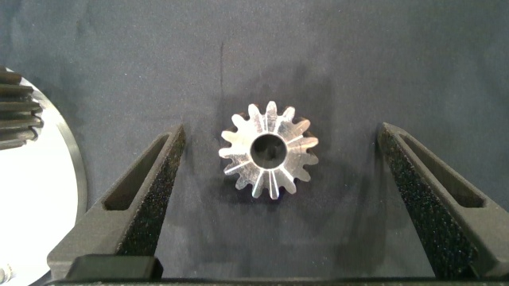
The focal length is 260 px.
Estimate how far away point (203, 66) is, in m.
0.129
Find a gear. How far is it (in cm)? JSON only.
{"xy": [269, 155], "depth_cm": 11.8}
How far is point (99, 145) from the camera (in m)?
0.138
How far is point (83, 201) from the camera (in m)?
0.140
